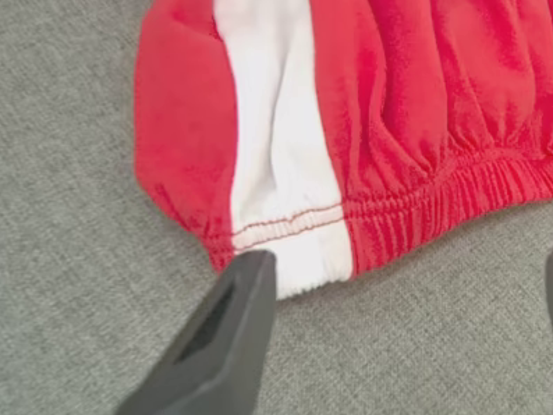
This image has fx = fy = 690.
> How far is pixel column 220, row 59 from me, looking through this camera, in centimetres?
16.7 centimetres
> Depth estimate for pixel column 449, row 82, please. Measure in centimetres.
17.5 centimetres
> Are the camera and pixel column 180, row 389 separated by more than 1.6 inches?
yes
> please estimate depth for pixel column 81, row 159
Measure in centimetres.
17.6 centimetres
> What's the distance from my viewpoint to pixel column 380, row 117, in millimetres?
156 millimetres
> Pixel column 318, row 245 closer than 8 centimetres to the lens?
no
